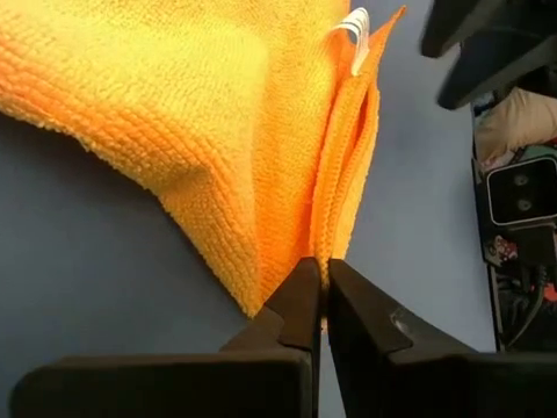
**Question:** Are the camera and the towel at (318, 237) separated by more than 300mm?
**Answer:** No.

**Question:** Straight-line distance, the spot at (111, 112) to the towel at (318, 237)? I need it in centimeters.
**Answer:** 6.8cm.

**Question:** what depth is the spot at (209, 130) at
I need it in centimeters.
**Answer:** 10.1cm.

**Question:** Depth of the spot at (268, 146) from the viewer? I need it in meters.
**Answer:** 0.129m.

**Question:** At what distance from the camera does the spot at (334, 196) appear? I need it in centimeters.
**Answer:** 12.9cm.

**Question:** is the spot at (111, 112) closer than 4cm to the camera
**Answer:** No.

